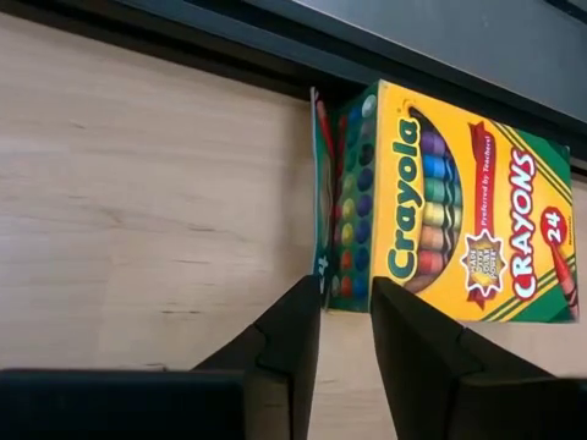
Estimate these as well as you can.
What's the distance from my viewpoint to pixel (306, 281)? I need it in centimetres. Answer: ~10.0 centimetres
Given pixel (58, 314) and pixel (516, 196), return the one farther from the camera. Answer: Pixel (516, 196)
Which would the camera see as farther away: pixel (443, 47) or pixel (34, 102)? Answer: Pixel (443, 47)
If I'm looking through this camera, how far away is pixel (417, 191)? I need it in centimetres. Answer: ~11.8 centimetres
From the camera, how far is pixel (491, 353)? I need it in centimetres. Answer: ~6.3 centimetres
